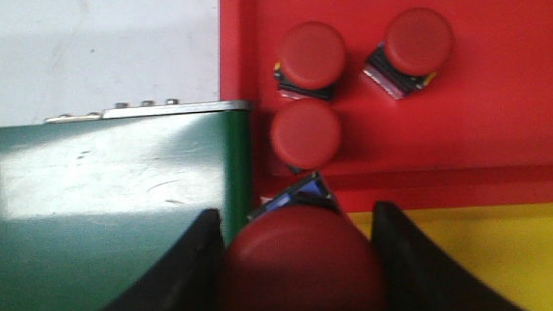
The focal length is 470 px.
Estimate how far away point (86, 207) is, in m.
0.25
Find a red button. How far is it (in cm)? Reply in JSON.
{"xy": [419, 37], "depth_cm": 25.8}
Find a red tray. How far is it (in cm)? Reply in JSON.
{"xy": [507, 128], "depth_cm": 32.5}
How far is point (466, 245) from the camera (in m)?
0.32
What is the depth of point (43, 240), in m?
0.25
